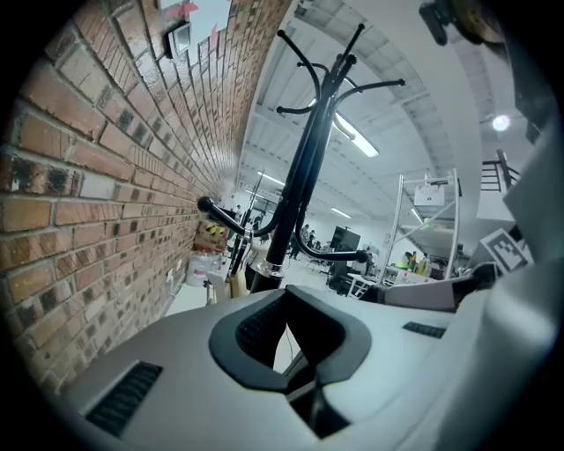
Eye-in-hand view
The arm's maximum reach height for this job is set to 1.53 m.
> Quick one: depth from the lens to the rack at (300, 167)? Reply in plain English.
Somewhere near 0.22 m.
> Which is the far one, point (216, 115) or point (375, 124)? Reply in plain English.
Point (375, 124) is further away.
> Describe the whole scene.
A black coat stand with curved arms rises in the middle of the view, next to a brick wall on the left. Behind it is a bright, cluttered workspace with a white ceiling, strip lights and a metal shelving unit on the right. Pale gripper parts with black padding fill the bottom of the view.
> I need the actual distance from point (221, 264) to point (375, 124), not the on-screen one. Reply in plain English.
3.00 m
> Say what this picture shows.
A fisheye view past a gripper shows a black coat stand beside a brick wall in a large white-ceilinged room.
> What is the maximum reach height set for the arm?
1.53 m
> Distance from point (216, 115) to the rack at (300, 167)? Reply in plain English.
Roughly 0.88 m in a straight line.
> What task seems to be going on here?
Possibly handling something at a coat stand
